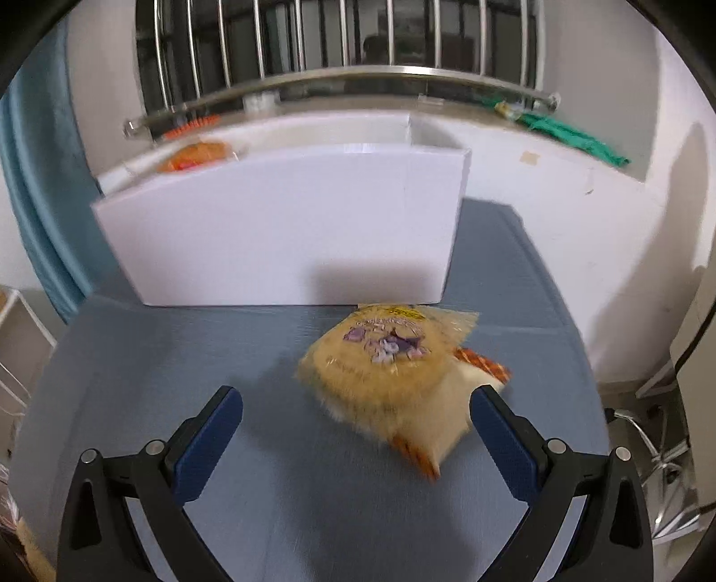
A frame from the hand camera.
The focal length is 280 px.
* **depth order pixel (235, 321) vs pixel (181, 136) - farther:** pixel (181, 136)
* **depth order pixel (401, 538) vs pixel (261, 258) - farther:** pixel (261, 258)
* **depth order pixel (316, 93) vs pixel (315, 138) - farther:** pixel (316, 93)
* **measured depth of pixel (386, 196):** 14.5 centimeters
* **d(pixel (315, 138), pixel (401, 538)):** 37.8 centimeters
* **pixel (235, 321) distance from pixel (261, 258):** 5.9 centimeters
